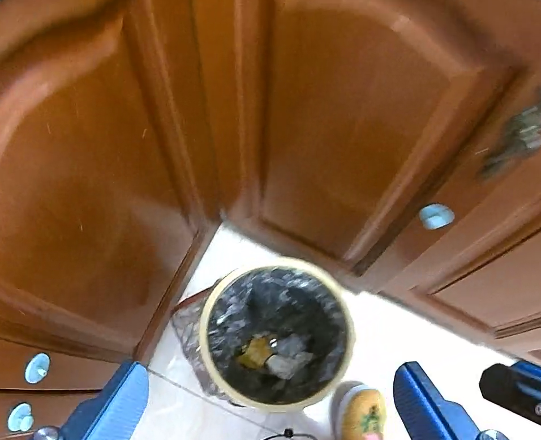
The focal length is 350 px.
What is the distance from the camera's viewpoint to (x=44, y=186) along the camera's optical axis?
238mm

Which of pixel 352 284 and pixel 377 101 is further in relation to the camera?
pixel 352 284

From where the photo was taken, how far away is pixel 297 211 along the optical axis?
23.39 inches

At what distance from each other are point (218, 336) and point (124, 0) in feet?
1.558

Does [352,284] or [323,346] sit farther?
[352,284]

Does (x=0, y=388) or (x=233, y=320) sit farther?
(x=233, y=320)

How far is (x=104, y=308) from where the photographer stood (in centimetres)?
41.6

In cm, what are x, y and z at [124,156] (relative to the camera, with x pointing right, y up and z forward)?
(-15.1, 7.1, 34.1)

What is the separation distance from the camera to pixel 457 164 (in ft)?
1.071

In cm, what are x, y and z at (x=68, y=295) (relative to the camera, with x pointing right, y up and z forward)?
(-21.6, -7.4, 32.3)

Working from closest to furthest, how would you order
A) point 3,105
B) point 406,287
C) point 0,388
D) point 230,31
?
1. point 3,105
2. point 0,388
3. point 230,31
4. point 406,287

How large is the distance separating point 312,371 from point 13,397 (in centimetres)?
44.9

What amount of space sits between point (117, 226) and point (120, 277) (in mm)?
90

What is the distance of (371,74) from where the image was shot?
0.299m

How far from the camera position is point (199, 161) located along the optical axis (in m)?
0.527

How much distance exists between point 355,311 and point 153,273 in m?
0.458

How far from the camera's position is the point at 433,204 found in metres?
0.395

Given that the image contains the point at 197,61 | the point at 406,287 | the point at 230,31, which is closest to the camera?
the point at 230,31

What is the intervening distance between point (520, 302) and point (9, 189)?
697 millimetres

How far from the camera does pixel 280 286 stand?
0.572m

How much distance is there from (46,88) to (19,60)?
0.037 meters

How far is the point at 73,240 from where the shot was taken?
304 mm

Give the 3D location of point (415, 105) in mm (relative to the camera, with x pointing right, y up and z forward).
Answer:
(135, 113, 300)
